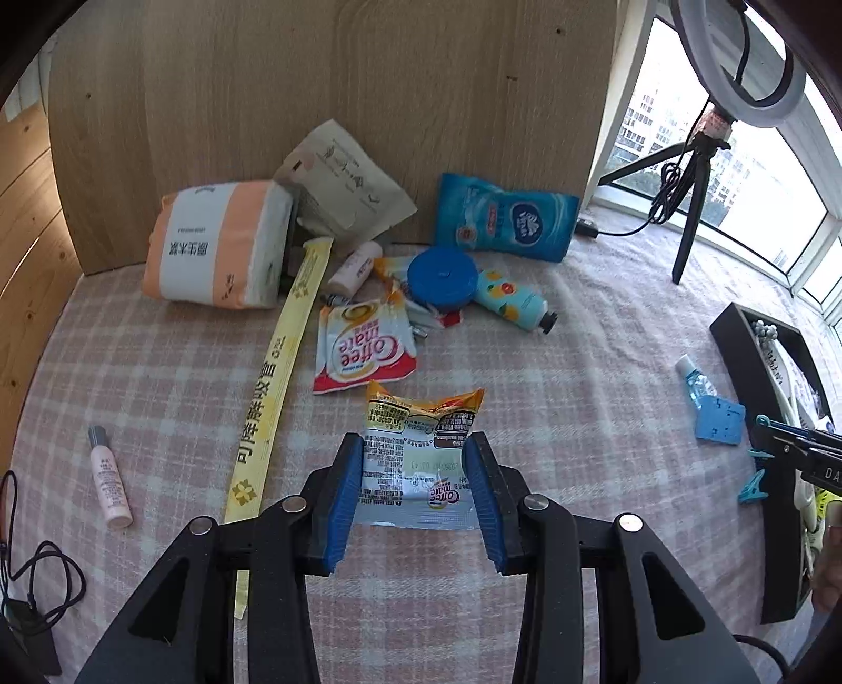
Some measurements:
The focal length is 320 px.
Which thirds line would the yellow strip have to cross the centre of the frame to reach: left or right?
Right
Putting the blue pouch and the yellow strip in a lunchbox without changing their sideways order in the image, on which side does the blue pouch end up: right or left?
Right
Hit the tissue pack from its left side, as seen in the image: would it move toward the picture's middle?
Yes
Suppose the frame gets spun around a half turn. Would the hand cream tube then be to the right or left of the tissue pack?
Left
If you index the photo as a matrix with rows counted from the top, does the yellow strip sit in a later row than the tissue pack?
Yes
